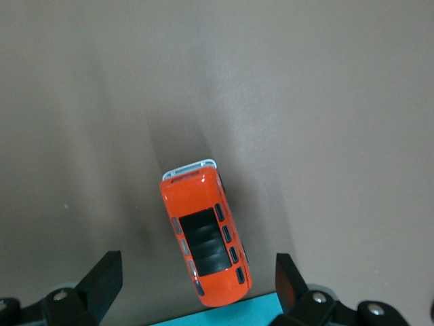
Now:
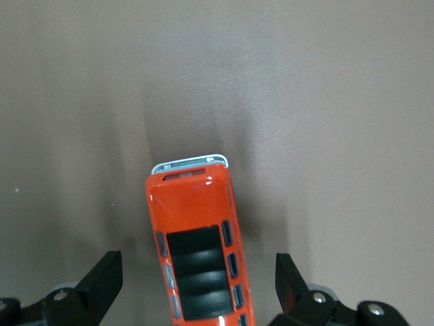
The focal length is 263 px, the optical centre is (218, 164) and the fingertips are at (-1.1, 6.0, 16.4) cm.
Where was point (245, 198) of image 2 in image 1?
[233, 188]
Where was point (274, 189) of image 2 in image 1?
[254, 180]
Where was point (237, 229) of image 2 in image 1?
[227, 209]
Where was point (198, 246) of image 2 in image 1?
[201, 223]
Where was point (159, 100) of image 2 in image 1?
[160, 126]
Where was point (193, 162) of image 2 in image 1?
[191, 167]
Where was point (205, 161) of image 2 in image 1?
[200, 165]
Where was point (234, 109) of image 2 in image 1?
[216, 125]
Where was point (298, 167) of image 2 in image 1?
[270, 161]
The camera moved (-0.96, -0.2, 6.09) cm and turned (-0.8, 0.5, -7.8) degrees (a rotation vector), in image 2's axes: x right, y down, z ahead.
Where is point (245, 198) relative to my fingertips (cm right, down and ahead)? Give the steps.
Same point in image 1: (233, 188)
Lens distortion: small
Without the rotation = (233, 188) rotated by (0.8, -0.5, 7.8) degrees = (228, 186)
Disparity in x = 228 - 245 = -17 px
Pixels from centre = 228 - 218 = 10 px
Depth = (focal length * move right - pixels from centre * move ahead) / disparity = (263 * (-0.96) - 10 * 6.09) / (-17) = (-252.48 - 60.9) / (-17) = -313.38 / (-17) = 18.4 cm
Right of the camera = (x - centre x) * depth / focal length = (245 - 218) * 18.4 / 263 = 1.9 cm
Down from the camera = (y - centre y) * depth / focal length = (198 - 164) * 18.4 / 263 = 2.4 cm
From the fingertips = (right, down, depth) - fingertips = (1.9, 2.4, 18.4) - (-1.1, 6.0, 16.4) = (3.0, -3.6, 2.0) cm
Between the fingers? no
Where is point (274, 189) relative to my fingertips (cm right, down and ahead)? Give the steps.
Same point in image 1: (254, 180)
Lens distortion: small
Without the rotation = (254, 180) rotated by (0.8, -0.5, 7.8) degrees = (249, 181)
Disparity in x = 249 - 274 = -25 px
Pixels from centre = 249 - 218 = 31 px
Depth = (focal length * move right - pixels from centre * move ahead) / disparity = (263 * (-0.96) - 31 * 6.09) / (-25) = (-252.48 - 188.79) / (-25) = -441.27 / (-25) = 17.7 cm
Right of the camera = (x - centre x) * depth / focal length = (274 - 218) * 17.7 / 263 = 3.8 cm
Down from the camera = (y - centre y) * depth / focal length = (189 - 164) * 17.7 / 263 = 1.7 cm
From the fingertips = (right, down, depth) - fingertips = (3.8, 1.7, 17.7) - (-1.1, 6.0, 16.4) = (4.9, -4.3, 1.3) cm
Between the fingers? no
